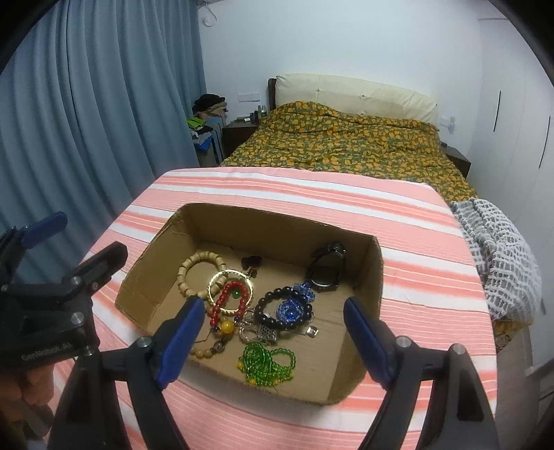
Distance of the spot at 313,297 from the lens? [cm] The camera is 28.0 cm from the spot at 313,297.
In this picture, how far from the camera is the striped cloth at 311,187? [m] About 0.492 m.
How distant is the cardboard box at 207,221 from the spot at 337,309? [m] It's about 0.235 m.
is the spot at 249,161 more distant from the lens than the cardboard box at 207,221 Yep.
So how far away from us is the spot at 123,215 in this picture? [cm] Its depth is about 48.6 cm.
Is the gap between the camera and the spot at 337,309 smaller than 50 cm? Yep.
